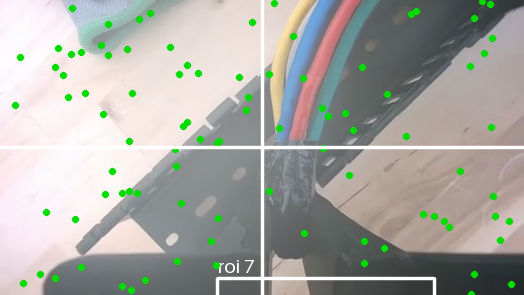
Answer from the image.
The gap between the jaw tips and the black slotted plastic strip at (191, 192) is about 7 centimetres.
